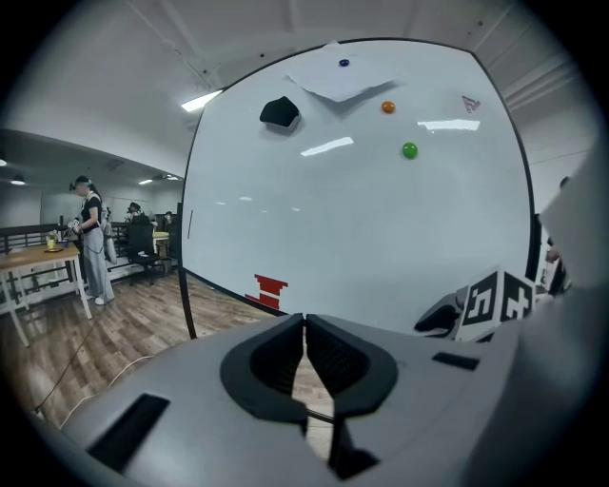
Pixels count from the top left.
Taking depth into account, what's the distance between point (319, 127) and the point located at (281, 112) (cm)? 10.9
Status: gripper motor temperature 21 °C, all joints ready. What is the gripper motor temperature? 21 °C
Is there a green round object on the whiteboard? Yes, a green round object is on the whiteboard.
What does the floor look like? The floor has a wood-plank pattern in mixed brown tones.
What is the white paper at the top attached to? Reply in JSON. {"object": "white paper", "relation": "on", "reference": "whiteboard"}
